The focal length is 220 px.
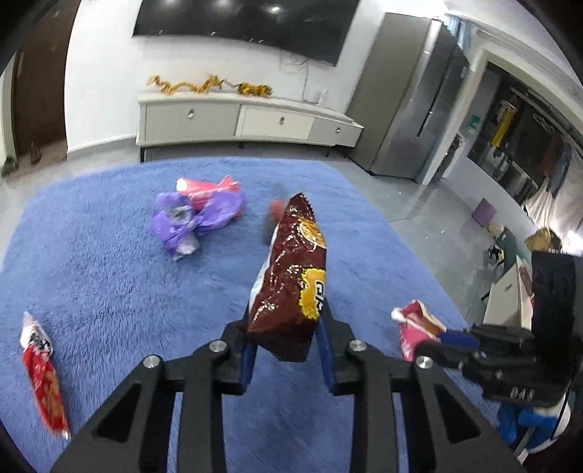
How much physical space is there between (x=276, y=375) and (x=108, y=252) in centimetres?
19.3

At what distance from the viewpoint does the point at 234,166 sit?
33.3 cm

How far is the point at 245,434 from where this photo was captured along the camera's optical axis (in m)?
0.108

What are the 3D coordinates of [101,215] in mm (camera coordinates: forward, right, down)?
(195, -222, -36)

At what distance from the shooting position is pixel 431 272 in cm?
110.6

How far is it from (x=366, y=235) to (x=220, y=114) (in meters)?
1.247

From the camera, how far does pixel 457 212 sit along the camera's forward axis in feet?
7.209

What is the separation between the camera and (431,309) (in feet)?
0.778

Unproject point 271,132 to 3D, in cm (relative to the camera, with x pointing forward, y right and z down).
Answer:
(141.7, -12.0, -78.7)

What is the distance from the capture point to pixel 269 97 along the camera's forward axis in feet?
4.443

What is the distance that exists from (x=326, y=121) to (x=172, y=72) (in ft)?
3.932

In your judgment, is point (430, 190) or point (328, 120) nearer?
point (328, 120)

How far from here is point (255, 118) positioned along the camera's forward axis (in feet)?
4.205

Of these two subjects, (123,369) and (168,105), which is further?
(168,105)

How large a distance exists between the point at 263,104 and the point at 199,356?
1.490m

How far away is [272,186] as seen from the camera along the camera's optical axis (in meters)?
0.322

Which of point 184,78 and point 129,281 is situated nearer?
point 129,281

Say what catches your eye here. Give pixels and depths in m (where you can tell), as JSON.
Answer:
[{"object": "red packet", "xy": [42, 378]}, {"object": "blue rug", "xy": [109, 291], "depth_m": 0.146}, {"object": "purple wrapper", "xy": [190, 218], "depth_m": 0.187}, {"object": "dark brown chip bag", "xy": [295, 277], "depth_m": 0.111}, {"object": "white TV cabinet", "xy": [241, 120], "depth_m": 1.239}, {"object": "pink packet", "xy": [208, 189], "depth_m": 0.220}]
